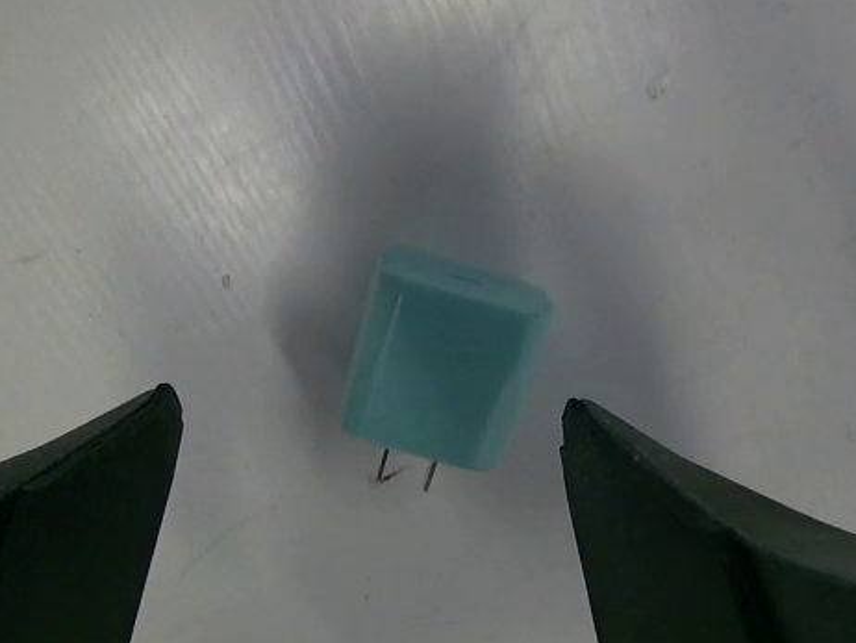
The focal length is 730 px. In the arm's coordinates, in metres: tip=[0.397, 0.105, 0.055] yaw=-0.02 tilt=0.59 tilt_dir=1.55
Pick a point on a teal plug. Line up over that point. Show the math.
Teal plug: at (451, 334)
Going straight down, the gripper lands at: (372, 381)
Gap right in the image ~ 0.018 m
Gap up in the image ~ 0.011 m
Image right, in the arm's axes = (cos(yaw), sin(yaw)) = (cos(-0.02), sin(-0.02)) = (1.000, -0.020)
Image up, in the arm's axes = (-sin(yaw), cos(yaw)) = (0.020, 1.000)
Move = gap right * image right + gap up * image up = 0.018 * (1.000, -0.020) + 0.011 * (0.020, 1.000) = (0.018, 0.011) m
New position = tip + move = (0.397, 0.105) + (0.018, 0.011) = (0.415, 0.116) m
Distance to move = sqrt(0.018**2 + 0.011**2) = 0.021 m
Lined up already (within 0.02 m)? 0.021 >= 0.02, so no
